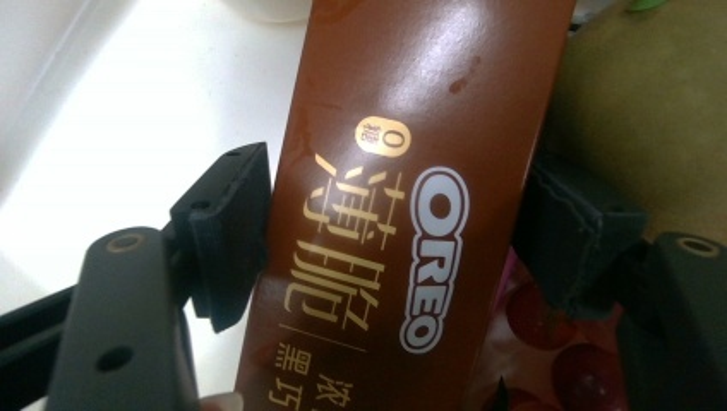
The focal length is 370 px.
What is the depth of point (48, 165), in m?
0.146
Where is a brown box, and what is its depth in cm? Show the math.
Pixel: (412, 206)
Edges: (277, 175), (511, 227)
Size in pixels = √((511 − 277)² + (227 − 175)²) = 240 px
Actual size ≈ 5.9 cm
Distance from the camera = focal length × actual size / size in pixels = 370 × 5.9 / 240 = 9.1 cm
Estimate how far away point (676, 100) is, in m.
0.070
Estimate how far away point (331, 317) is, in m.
0.094
